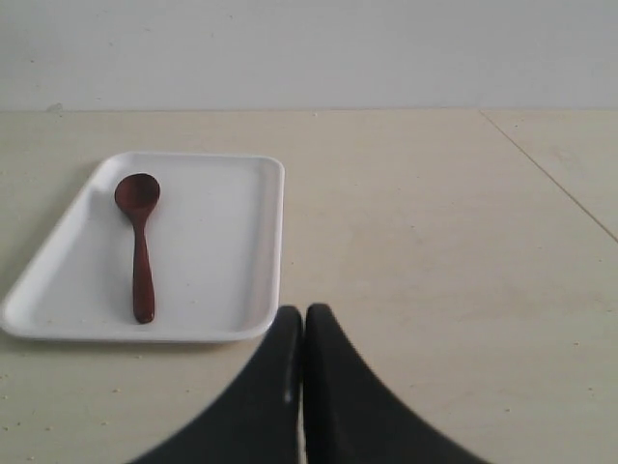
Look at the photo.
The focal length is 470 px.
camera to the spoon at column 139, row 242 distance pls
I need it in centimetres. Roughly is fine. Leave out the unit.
41
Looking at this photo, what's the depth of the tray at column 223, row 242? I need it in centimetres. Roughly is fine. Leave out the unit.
43
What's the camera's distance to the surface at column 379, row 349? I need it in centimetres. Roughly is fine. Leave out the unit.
34
